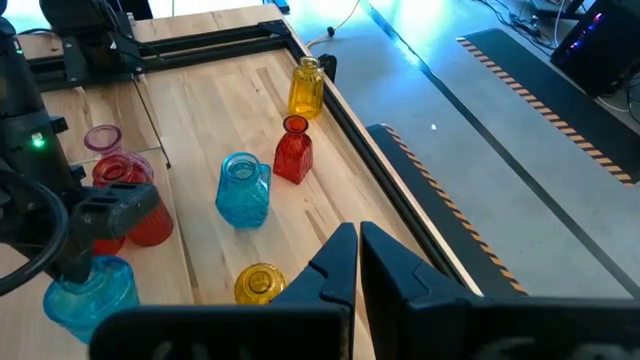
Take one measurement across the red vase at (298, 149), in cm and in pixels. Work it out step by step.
Actual span: about 5.4 cm
Opposite edges: (278, 144), (311, 153)
Span in the image = sqrt((311 - 278)^2 + (153 - 144)^2) = 34 px
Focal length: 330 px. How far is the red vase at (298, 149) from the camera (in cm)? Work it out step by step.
Distance = focal length * actual span / span in the image = 330 * 5.4 / 34 = 52.4 cm
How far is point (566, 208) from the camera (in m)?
1.697
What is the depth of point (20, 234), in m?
0.236
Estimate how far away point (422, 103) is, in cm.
201.3
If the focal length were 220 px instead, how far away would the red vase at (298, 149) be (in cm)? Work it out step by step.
Distance = focal length * actual span / span in the image = 220 * 5.4 / 34 = 34.9 cm
